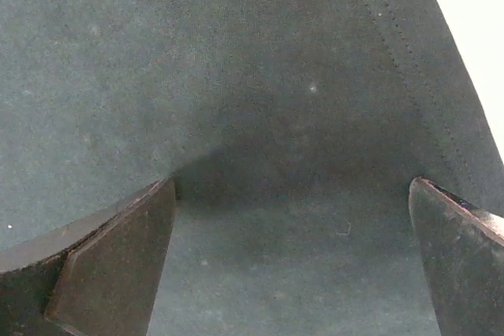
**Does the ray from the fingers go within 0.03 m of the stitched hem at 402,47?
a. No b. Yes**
a

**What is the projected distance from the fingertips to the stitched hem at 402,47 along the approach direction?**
0.023 m

